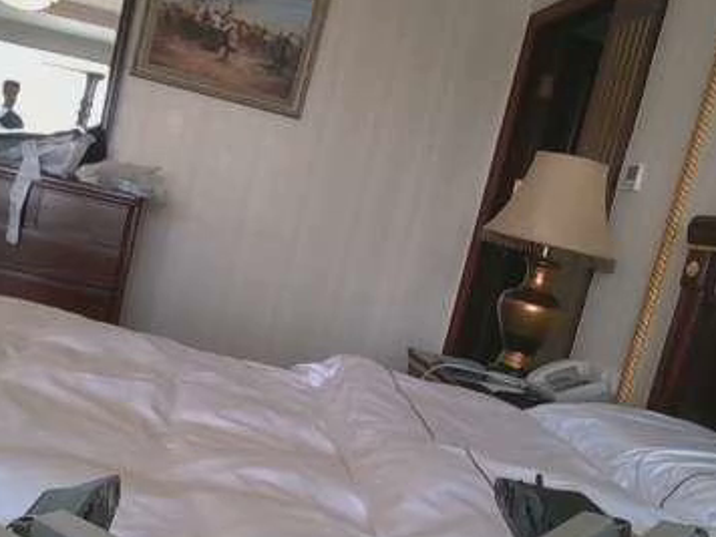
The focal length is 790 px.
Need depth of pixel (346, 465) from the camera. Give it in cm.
115.9 cm.
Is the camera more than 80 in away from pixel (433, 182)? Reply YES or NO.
YES.
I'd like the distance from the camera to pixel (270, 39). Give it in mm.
3698 mm.
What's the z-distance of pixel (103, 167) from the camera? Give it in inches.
125.9 in.
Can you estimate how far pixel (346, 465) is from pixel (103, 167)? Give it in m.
2.395 m.
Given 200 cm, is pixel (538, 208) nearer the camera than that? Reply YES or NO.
NO.
